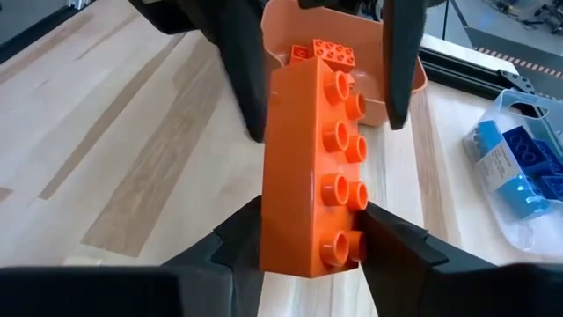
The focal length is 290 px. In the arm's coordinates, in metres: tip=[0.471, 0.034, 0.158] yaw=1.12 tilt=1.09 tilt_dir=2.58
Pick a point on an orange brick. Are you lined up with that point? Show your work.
Orange brick: pixel (312, 172)
Where the gripper would land if lowered straight down: (315, 210)
Gap right in the image: about -0.009 m
Gap up in the image: about -0.003 m
Image right, in the arm's axes = (cos(yaw), sin(yaw)) = (cos(1.12), sin(1.12)) = (0.436, 0.900)
Image up, in the arm's axes = (-sin(yaw), cos(yaw)) = (-0.900, 0.436)
Move = gap right * image right + gap up * image up = -0.009 * (0.436, 0.900) + (-0.003) * (-0.900, 0.436) = (-0.001, -0.009) m
Target = tip + move = (0.471, 0.034) + (-0.001, -0.009) = (0.470, 0.025) m
Length of the move = sqrt((-0.001)^2 + (-0.009)^2) = 0.009 m
Lined up (within 0.02 m)? 0.009 < 0.02, so yes
